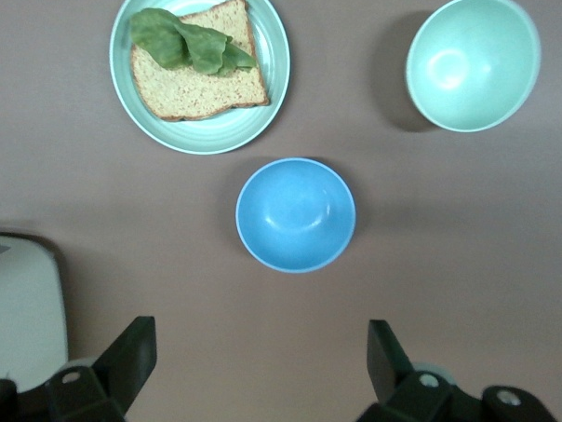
How far should you strafe to line up with the blue bowl @ (296, 213), in inches? Roughly is fine. Positive means left. -1
Is the gripper going to be short of the blue bowl @ (296, 213) even after moving 5 inches in the direction it points? Reply YES or NO. YES
The blue bowl @ (296, 213) - up or down from the gripper axis in the wrist image? up
